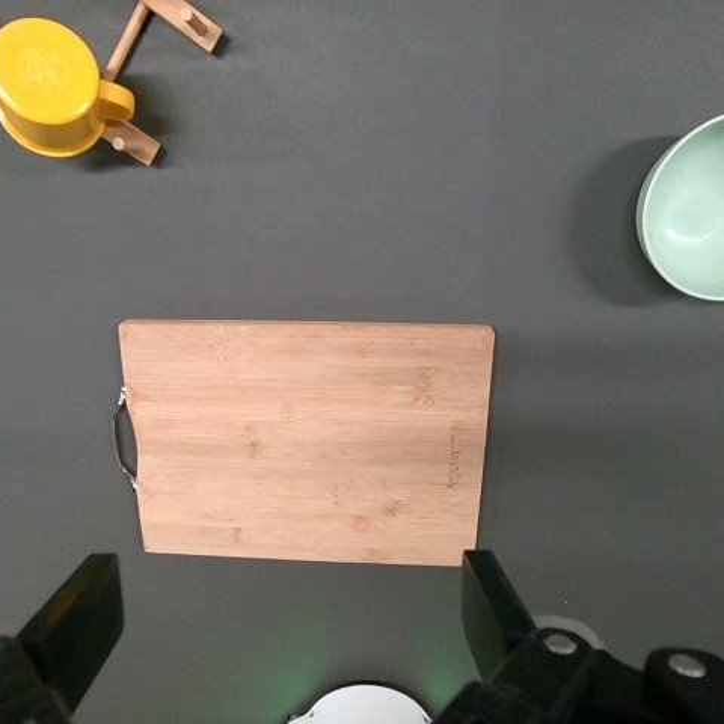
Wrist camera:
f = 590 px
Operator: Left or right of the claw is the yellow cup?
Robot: It's left for the yellow cup.
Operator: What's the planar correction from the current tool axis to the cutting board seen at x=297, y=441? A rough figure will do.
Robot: You'd move 20 mm left and 38 mm down.
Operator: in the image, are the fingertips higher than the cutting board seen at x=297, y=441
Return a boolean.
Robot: False.
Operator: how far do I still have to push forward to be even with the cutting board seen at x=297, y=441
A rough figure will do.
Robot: Looks like 375 mm.
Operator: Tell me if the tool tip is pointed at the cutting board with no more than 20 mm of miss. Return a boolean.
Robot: False
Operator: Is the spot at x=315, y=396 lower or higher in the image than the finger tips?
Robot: In the image, the spot at x=315, y=396 appears higher than the finger tips.
